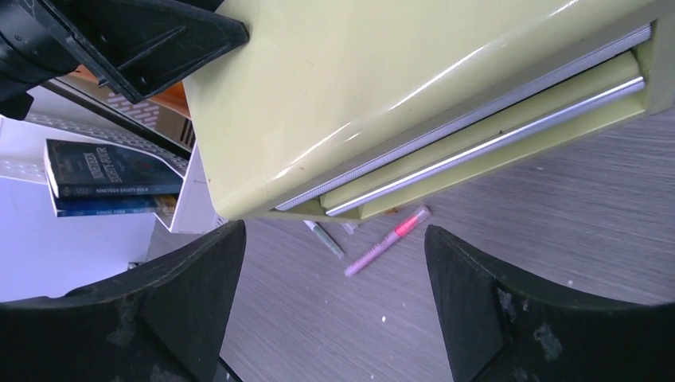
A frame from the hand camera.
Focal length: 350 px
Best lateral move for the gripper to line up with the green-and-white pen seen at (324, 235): left.
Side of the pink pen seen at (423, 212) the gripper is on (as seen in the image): left
